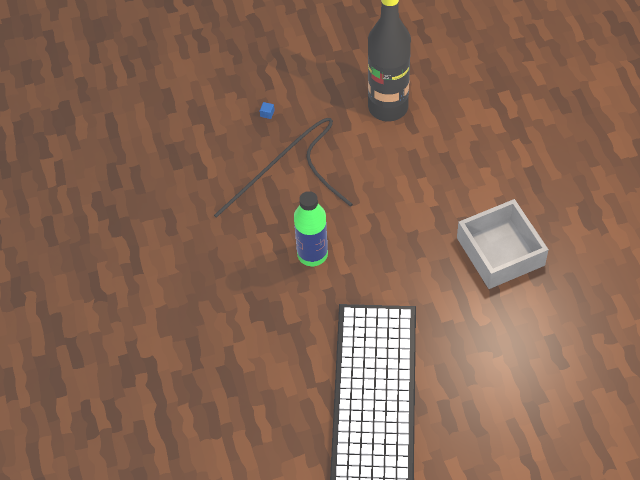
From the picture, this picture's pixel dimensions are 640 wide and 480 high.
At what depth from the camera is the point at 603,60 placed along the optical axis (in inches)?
94.52

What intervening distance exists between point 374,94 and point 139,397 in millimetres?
702

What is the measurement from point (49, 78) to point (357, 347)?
84.8 centimetres

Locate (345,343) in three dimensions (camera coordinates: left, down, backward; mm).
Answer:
(-42, 172, -2065)

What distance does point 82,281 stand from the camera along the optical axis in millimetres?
2169

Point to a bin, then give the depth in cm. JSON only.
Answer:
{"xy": [502, 243], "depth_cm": 217.8}

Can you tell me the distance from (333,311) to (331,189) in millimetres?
250

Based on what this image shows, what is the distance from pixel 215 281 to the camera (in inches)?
85.01

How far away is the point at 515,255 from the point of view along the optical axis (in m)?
2.163

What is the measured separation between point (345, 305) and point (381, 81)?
42.5 cm

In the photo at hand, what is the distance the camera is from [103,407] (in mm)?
2035

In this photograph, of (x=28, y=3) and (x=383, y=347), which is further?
(x=28, y=3)

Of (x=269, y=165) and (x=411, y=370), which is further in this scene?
(x=269, y=165)

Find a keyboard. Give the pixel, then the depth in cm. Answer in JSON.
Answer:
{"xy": [374, 393], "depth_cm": 201.7}

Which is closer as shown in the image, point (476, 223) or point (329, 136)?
point (476, 223)

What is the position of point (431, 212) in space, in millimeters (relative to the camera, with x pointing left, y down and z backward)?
(-199, -49, -2222)

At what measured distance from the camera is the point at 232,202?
2244mm

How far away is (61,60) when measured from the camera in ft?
8.036

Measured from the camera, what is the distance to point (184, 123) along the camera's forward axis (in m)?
2.352
